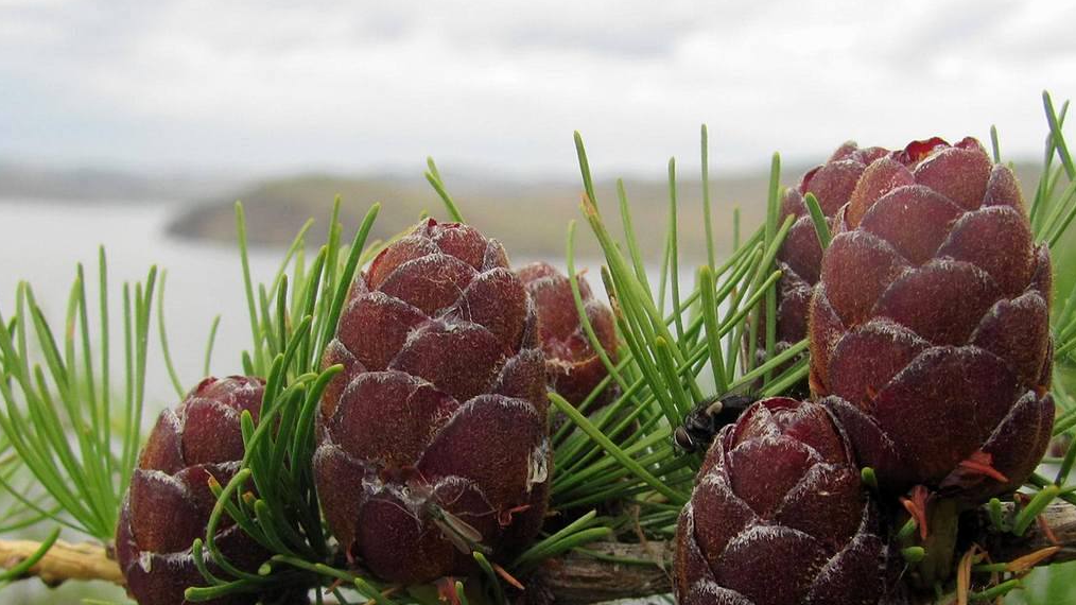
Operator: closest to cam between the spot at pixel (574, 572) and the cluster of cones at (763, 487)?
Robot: the cluster of cones at (763, 487)
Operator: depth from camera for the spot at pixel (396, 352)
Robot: approx. 9 cm
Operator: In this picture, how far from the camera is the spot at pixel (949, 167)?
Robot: approx. 9 cm
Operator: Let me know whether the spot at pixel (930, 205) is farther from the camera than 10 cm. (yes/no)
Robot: no
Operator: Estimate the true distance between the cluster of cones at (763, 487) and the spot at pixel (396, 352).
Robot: approx. 3 cm
